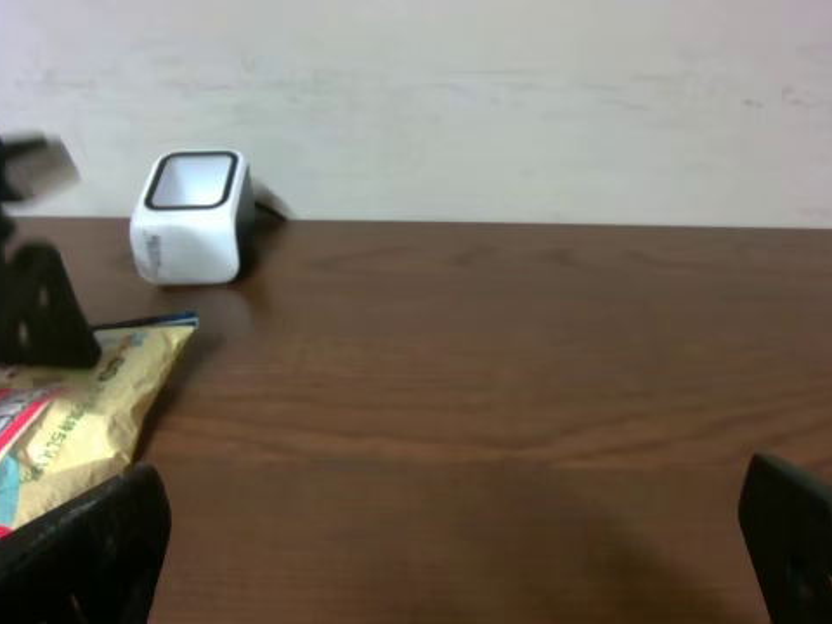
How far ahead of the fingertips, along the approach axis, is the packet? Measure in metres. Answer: 0.164 m
